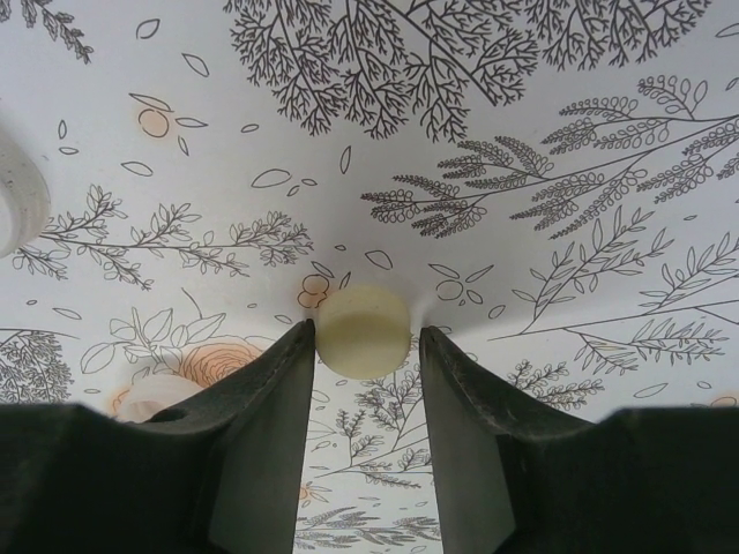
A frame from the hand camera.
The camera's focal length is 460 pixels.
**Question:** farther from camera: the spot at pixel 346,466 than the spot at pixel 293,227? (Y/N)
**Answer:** Y

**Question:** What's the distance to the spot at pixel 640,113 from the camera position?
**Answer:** 11.1 cm

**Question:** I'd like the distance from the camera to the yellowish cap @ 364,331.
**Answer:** 13.7 cm

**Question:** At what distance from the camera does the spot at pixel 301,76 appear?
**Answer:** 10.8 cm

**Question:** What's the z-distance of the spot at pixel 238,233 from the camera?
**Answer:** 13.2 cm

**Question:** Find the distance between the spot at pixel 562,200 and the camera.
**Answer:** 12.4 cm

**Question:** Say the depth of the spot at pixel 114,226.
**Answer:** 13.2 cm

